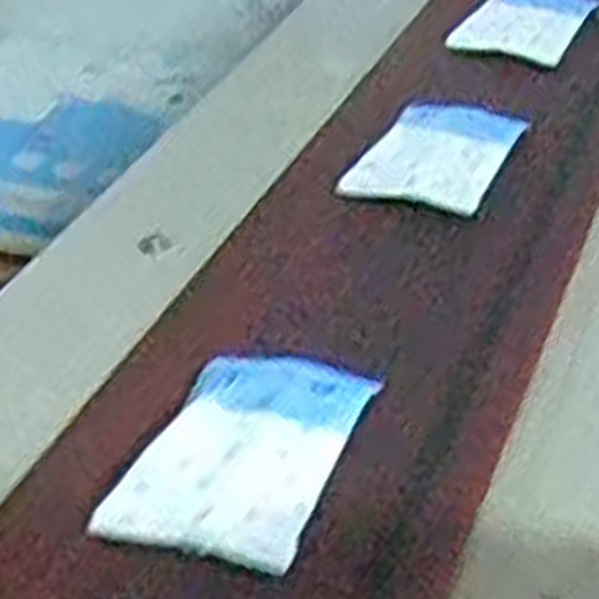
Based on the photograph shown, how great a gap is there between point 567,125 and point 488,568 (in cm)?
48.7

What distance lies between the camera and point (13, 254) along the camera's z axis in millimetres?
1232

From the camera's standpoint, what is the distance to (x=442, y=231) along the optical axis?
778 mm

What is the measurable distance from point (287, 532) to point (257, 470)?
0.042m

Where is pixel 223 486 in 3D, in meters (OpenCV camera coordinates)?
(-0.032, 0.081, 0.567)

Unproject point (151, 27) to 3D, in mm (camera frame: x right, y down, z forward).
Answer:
(-165, -307, 1481)

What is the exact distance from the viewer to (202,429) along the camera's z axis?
0.608 m

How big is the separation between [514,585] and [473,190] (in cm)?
31.1

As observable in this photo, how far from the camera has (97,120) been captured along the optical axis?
1.351 meters

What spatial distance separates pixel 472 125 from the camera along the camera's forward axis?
2.793ft

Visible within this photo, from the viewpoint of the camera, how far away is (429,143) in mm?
812

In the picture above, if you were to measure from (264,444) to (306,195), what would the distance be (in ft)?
0.786

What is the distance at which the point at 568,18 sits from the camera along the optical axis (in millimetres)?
985

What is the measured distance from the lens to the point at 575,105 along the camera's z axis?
95.7cm

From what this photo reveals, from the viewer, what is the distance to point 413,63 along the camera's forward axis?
3.193 feet

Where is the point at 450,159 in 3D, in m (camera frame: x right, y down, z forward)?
(0.094, -0.087, 0.795)
